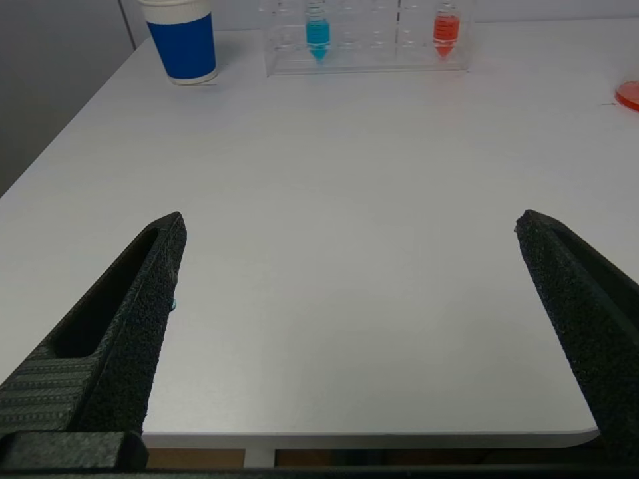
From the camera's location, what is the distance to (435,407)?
215 mm

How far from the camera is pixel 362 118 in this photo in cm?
42.4

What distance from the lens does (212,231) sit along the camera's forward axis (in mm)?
315

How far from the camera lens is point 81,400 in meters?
0.067

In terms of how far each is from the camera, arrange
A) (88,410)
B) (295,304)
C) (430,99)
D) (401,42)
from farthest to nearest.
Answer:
1. (401,42)
2. (430,99)
3. (295,304)
4. (88,410)

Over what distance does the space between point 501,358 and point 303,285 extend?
12.3cm

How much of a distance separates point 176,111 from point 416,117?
0.818 feet

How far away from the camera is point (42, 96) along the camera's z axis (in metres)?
0.782

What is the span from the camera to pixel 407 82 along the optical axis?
477mm

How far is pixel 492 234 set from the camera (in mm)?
300

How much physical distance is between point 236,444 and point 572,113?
417 millimetres

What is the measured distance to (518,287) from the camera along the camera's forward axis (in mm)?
266

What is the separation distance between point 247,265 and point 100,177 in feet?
0.591

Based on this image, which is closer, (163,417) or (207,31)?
(163,417)

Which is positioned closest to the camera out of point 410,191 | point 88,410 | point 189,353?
point 88,410

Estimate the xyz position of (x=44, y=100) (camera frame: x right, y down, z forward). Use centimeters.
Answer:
(-51.0, -25.9, 78.9)

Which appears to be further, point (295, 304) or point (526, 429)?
point (295, 304)

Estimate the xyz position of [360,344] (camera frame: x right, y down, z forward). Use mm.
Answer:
(23, 59, 243)

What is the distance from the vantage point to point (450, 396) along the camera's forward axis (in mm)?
219

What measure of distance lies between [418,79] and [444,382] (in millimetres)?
366

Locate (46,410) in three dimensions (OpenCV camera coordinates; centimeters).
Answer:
(-4.1, 2.6, 6.5)

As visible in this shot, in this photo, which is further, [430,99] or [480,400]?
[430,99]
